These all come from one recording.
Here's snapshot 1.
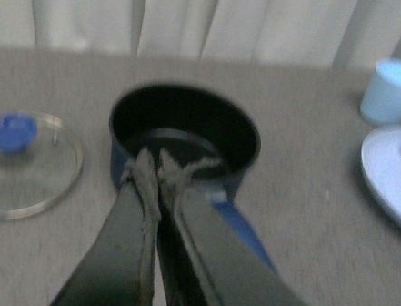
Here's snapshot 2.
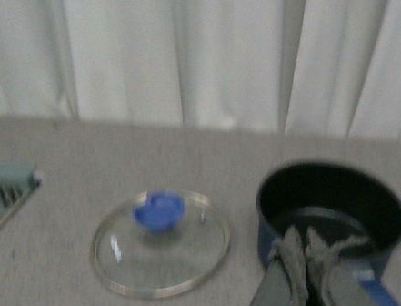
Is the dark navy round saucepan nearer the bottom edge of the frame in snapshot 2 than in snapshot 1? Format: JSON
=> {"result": "yes"}
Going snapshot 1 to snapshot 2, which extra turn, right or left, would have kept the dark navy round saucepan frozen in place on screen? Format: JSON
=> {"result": "right"}
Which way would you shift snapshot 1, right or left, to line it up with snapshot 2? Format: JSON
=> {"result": "right"}
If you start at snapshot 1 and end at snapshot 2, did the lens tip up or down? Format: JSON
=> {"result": "up"}
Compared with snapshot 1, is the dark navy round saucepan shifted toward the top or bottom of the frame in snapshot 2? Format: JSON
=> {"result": "bottom"}
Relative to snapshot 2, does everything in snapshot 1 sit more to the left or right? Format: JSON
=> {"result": "left"}
